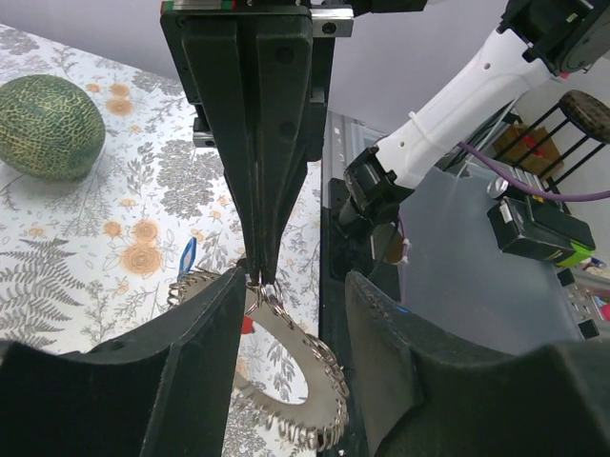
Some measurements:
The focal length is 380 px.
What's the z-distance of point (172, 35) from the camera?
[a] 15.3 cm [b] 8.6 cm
[a]
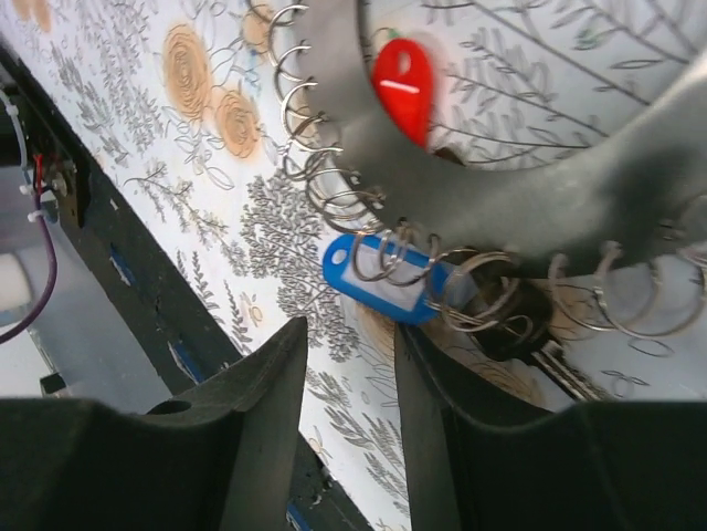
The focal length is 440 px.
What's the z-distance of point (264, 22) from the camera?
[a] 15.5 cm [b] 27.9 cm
[a]
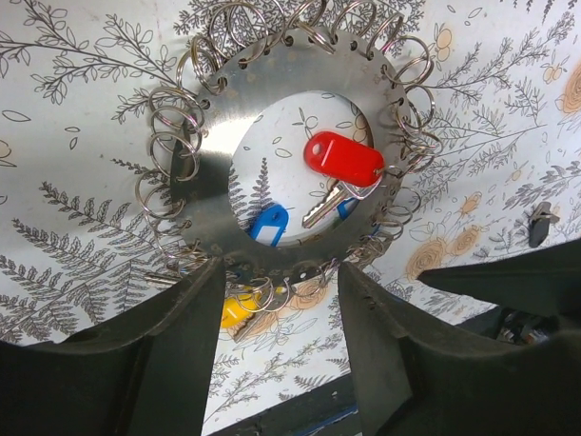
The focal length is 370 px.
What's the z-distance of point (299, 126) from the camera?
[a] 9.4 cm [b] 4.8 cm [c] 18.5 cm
[c]
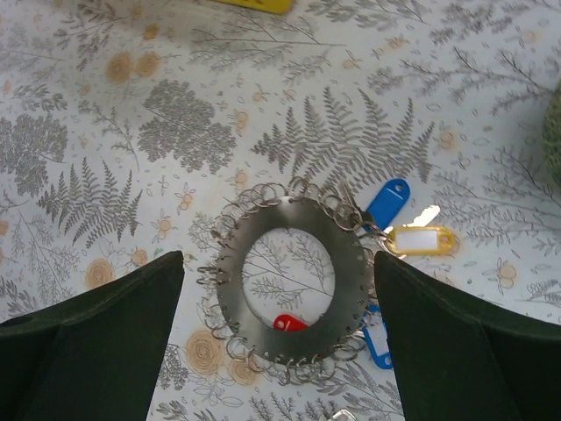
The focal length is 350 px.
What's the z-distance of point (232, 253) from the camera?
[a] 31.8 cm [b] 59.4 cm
[a]
